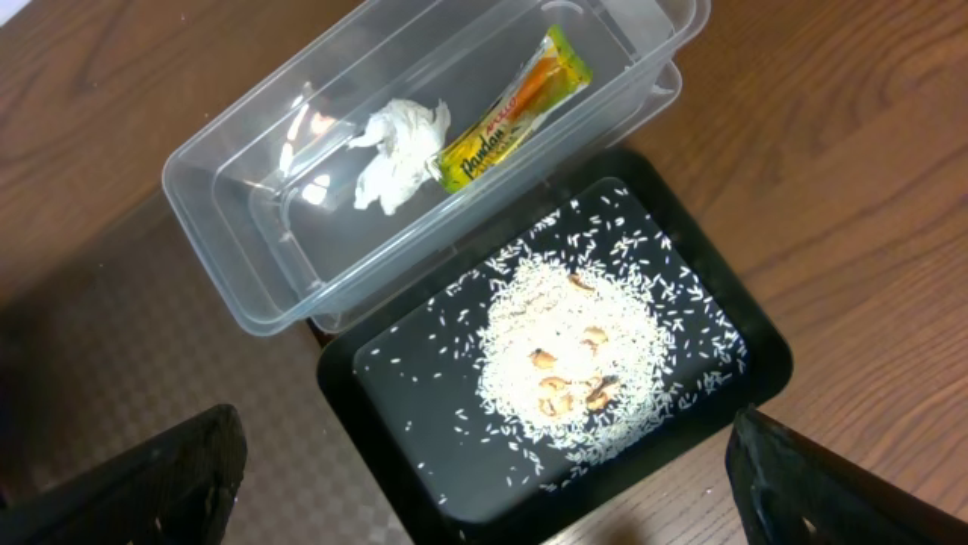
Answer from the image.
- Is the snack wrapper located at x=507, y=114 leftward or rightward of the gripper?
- right
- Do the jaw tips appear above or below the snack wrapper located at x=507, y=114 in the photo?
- below
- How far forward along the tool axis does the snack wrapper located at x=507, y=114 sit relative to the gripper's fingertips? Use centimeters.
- around 28.8 cm
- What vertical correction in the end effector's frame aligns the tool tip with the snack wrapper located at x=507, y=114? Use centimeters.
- 2.8 cm up
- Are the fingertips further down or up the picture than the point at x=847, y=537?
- up
